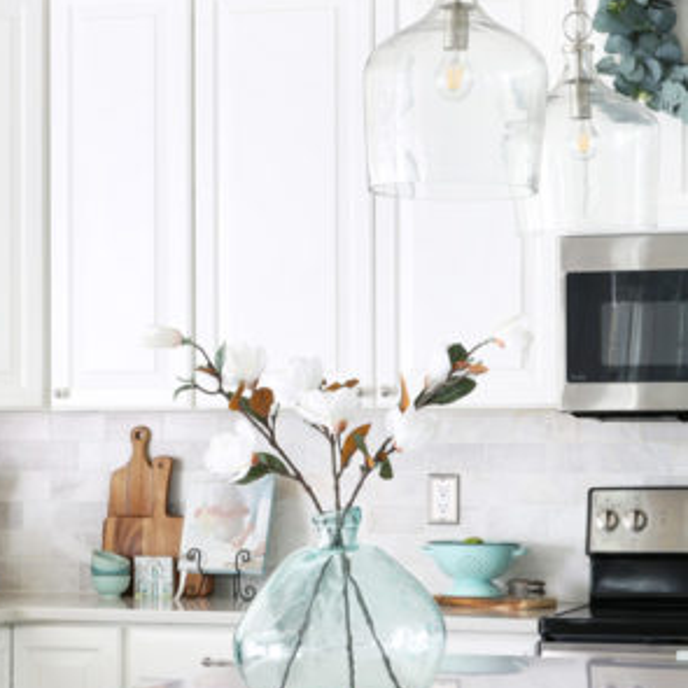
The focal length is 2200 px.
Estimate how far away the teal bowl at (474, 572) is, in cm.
539.5
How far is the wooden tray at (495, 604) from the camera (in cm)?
523.4
